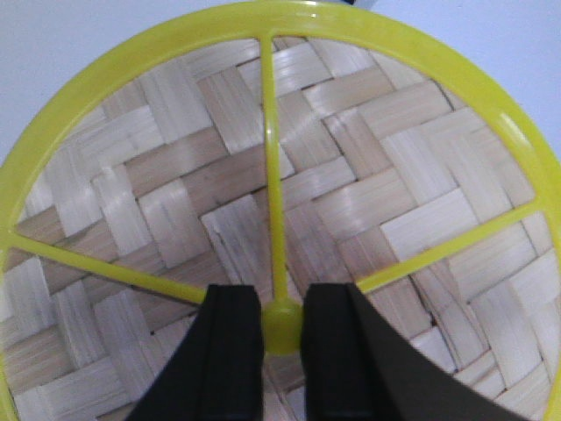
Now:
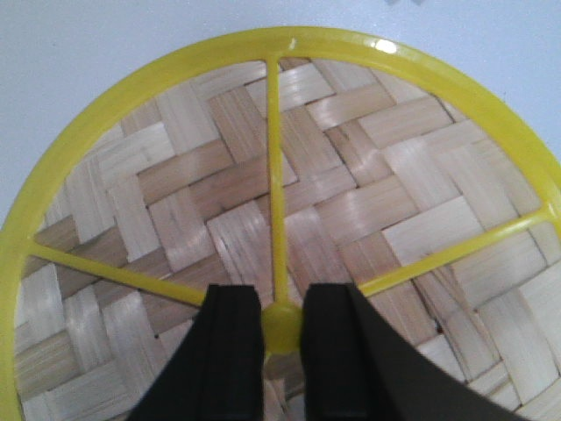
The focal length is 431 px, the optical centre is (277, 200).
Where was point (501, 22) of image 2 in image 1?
hidden
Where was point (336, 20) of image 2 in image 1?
hidden
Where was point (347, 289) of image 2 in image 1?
on the gripper
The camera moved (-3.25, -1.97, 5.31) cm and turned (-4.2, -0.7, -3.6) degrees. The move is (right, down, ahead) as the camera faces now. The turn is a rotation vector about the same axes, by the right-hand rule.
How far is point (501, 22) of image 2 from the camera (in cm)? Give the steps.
Match in image 1: hidden, so can't triangulate
Estimated depth ≈ 32.3 cm
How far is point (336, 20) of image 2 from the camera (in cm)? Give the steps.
Match in image 1: hidden, so can't triangulate
Estimated depth ≈ 32.3 cm
